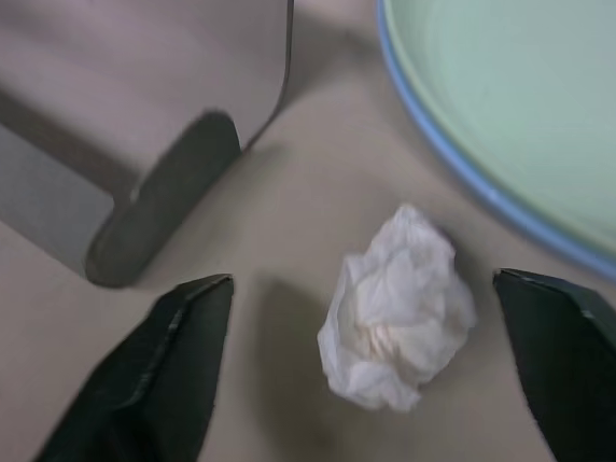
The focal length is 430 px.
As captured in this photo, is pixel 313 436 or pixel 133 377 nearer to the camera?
pixel 133 377

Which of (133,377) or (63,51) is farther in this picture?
(63,51)

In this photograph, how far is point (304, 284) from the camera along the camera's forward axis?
0.116 metres

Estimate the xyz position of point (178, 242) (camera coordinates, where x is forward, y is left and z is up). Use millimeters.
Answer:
(122, 37, -3)

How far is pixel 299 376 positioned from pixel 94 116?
0.334ft

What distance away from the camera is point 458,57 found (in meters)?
0.140

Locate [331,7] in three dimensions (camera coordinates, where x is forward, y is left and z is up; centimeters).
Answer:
(15.7, -0.9, 8.2)

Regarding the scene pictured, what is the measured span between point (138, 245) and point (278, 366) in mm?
49

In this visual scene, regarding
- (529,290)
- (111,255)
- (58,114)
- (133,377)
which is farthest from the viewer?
(58,114)

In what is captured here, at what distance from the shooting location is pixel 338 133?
0.453 feet

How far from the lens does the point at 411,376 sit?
0.304 feet

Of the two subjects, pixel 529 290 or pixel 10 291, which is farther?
pixel 10 291

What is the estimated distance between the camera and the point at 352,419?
0.102 metres

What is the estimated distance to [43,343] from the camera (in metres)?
0.115

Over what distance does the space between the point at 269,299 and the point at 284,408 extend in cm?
2.8

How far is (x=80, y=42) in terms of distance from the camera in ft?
0.491

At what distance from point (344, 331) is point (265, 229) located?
0.040 m

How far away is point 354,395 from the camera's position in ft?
0.306

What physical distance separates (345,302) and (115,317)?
0.209 ft

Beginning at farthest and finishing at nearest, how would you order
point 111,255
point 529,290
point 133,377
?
point 111,255, point 529,290, point 133,377

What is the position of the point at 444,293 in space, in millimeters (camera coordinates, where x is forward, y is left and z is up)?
(98, -32, -14)

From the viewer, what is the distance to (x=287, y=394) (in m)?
0.105
